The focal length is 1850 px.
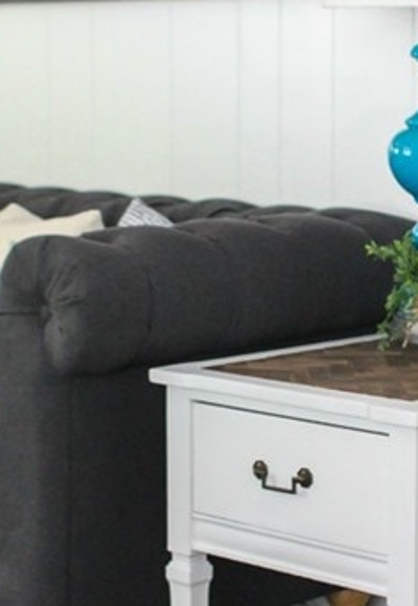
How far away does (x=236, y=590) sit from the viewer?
274 cm

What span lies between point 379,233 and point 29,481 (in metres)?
0.72

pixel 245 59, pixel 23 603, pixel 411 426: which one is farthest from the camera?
pixel 245 59

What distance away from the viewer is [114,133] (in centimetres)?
361

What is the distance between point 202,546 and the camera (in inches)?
96.1

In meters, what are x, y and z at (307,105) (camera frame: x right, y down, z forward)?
(0.17, -0.35, 3.24)

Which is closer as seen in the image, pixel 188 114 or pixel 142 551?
pixel 142 551

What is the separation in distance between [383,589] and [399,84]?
1.12 metres

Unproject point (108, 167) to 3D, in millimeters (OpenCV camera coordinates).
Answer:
(-197, -266, 3638)

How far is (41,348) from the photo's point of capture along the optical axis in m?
2.46

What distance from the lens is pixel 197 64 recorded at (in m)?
3.42

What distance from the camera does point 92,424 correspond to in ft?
8.24

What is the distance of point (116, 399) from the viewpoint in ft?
8.31

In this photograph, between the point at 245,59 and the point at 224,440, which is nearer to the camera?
the point at 224,440

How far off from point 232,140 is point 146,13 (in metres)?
0.33

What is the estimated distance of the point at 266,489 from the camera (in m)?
2.35

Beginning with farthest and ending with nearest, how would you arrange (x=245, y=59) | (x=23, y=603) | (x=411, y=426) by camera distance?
(x=245, y=59) > (x=23, y=603) > (x=411, y=426)

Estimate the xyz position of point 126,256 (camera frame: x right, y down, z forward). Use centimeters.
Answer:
(-11, -6, 248)

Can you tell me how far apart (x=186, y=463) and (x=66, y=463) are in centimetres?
17

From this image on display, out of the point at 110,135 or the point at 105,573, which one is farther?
the point at 110,135

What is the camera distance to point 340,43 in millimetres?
3166

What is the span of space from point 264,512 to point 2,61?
175cm

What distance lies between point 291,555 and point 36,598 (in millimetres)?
399
